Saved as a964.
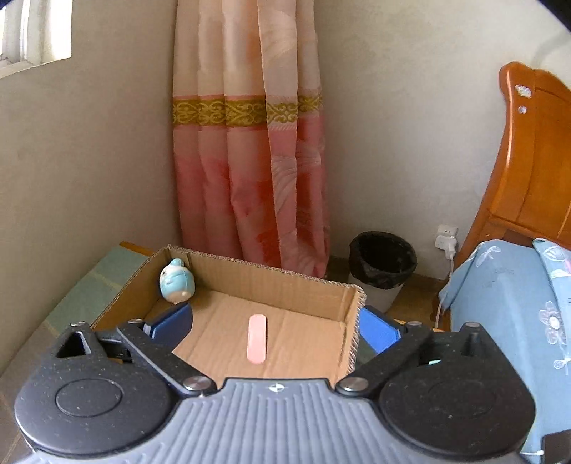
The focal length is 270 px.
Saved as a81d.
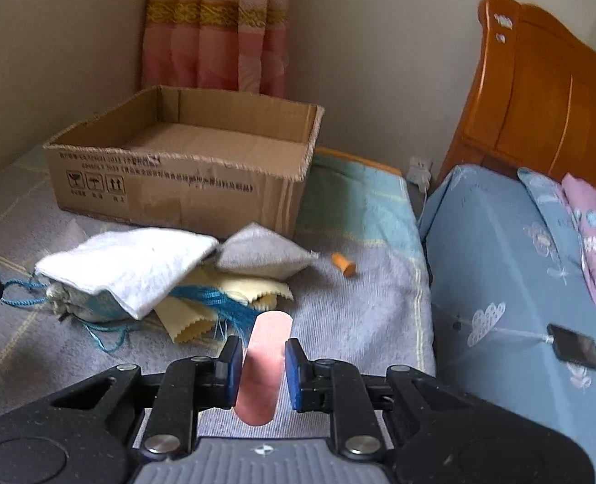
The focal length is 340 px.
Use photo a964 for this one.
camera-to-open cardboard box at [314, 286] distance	12 inches
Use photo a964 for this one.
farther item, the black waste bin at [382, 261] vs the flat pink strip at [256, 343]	The black waste bin
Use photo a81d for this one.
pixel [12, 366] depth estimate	7 inches
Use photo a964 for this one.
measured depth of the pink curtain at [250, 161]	22 inches
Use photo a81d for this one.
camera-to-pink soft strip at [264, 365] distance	5 inches
